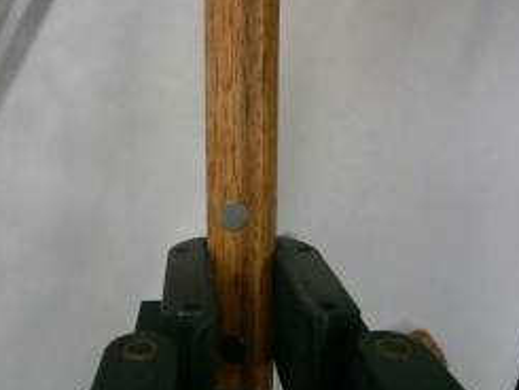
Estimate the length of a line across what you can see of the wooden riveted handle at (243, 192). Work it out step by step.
True span ≈ 1.2 cm
Endpoints: (208, 192), (274, 192)
Span in pixels = 274 − 208 = 66 px
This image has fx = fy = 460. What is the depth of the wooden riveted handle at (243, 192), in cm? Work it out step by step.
Depth = focal length × true span ÷ span in pixels = 460 × 1.2 ÷ 66 = 8.4 cm
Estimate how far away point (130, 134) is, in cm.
17.0
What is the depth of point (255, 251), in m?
0.09
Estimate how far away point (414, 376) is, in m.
0.06
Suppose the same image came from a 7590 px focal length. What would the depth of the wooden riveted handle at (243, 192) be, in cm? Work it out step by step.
Depth = focal length × true span ÷ span in pixels = 7590 × 1.2 ÷ 66 = 138.0 cm
